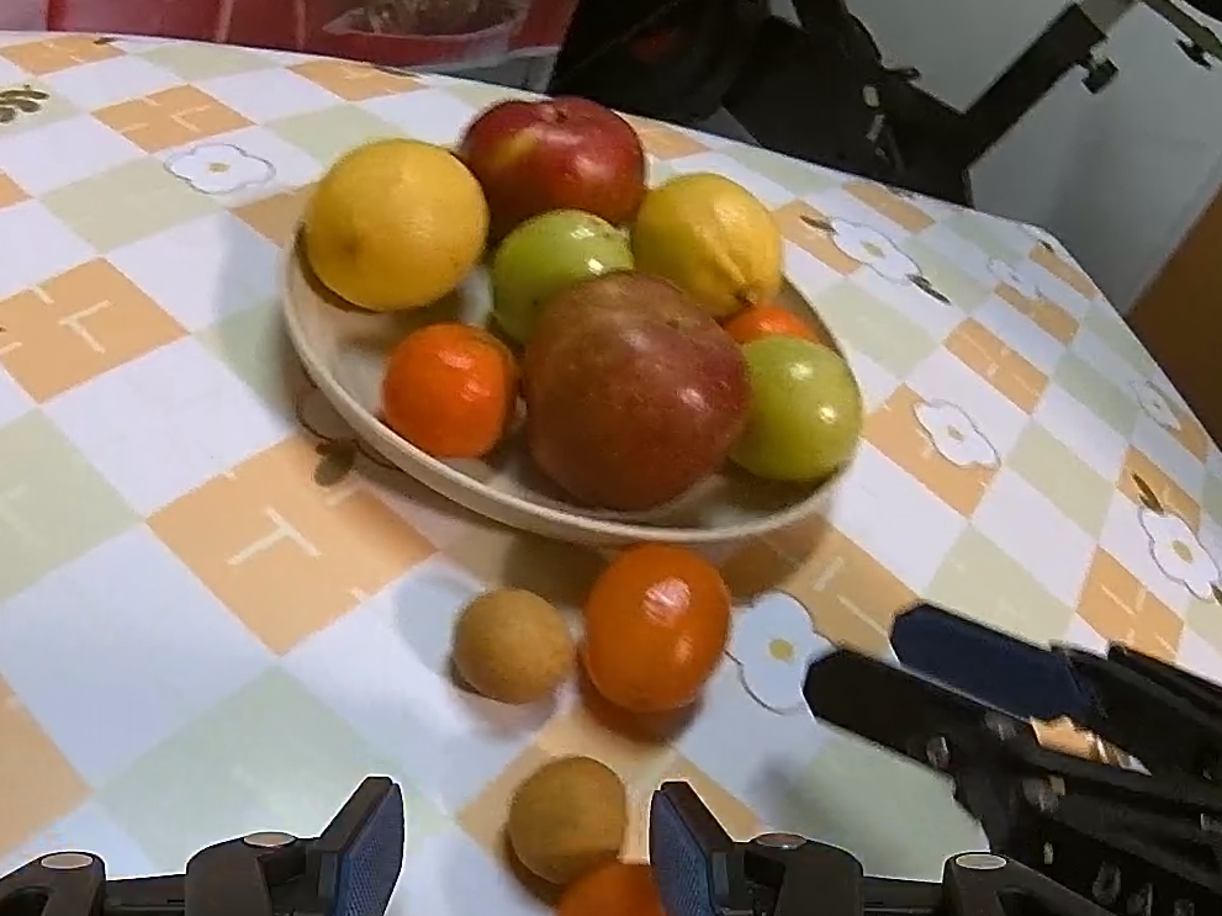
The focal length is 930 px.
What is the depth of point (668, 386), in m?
0.226
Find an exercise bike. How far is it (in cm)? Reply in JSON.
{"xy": [673, 30], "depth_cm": 118.0}
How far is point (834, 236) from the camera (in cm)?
43.4
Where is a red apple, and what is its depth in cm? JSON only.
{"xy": [639, 392], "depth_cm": 22.5}
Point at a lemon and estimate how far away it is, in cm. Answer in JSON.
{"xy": [392, 231], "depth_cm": 25.6}
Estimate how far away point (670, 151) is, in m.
0.444
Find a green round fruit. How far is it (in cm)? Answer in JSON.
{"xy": [803, 419], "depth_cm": 25.8}
